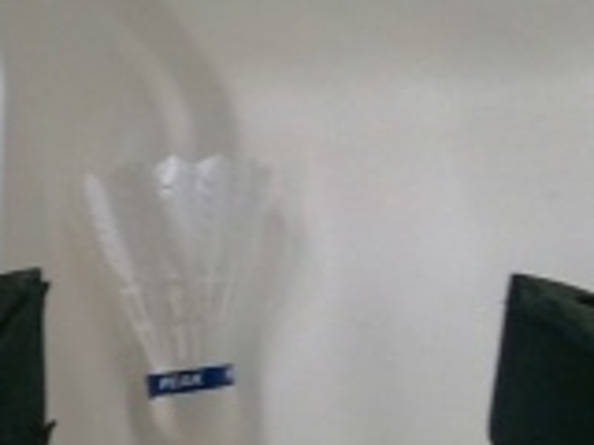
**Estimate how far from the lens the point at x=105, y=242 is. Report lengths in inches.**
8.8 in

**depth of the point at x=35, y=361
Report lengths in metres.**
0.090 m

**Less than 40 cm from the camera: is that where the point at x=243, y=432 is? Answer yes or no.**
Yes

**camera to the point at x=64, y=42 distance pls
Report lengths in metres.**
0.220 m

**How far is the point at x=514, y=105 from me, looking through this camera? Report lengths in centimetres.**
29.8 cm

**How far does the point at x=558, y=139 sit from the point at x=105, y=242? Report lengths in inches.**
6.4 in

